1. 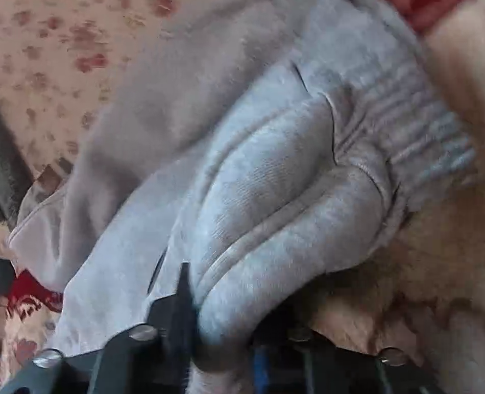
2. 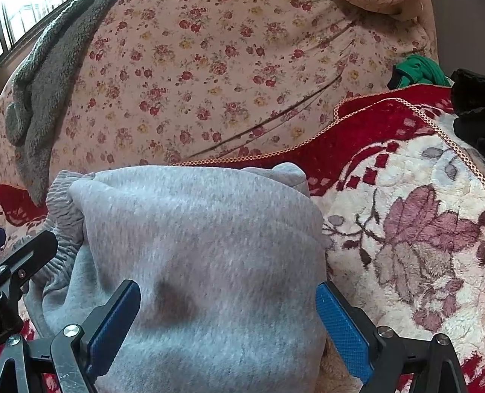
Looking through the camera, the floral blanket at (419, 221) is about 8.3 in away.
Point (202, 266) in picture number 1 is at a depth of 3.7 in.
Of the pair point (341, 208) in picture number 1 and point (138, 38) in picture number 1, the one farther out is point (138, 38) in picture number 1.
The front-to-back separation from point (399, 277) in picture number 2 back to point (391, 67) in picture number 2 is 8.0 in.
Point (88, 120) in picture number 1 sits 15.7 in from the camera.
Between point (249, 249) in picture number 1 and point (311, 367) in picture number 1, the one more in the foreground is point (311, 367) in picture number 1.
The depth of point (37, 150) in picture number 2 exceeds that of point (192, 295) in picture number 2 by 12.6 in.
